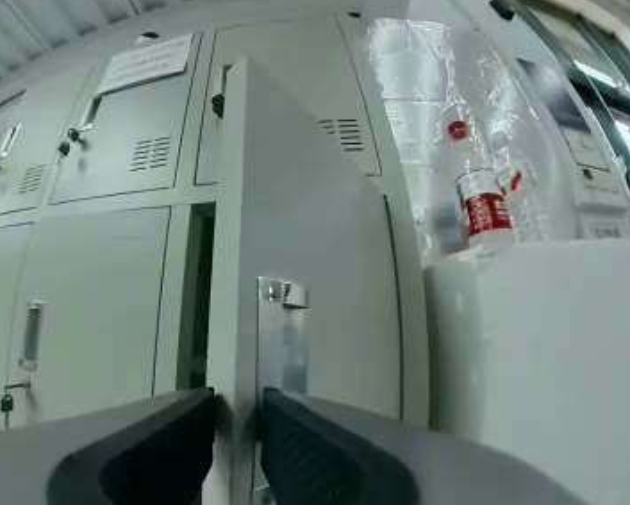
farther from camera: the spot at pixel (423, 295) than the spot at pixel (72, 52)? No.
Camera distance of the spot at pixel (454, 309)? Looks like 310 mm.
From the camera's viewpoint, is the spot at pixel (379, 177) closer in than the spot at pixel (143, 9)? Yes.
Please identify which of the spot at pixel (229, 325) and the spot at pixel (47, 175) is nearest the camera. The spot at pixel (229, 325) is in front.
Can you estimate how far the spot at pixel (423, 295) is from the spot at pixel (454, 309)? Roughly 39 mm in a straight line.
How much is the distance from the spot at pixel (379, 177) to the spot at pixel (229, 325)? roughly 317 mm
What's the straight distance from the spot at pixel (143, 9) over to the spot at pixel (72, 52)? Around 531 mm, point to point.
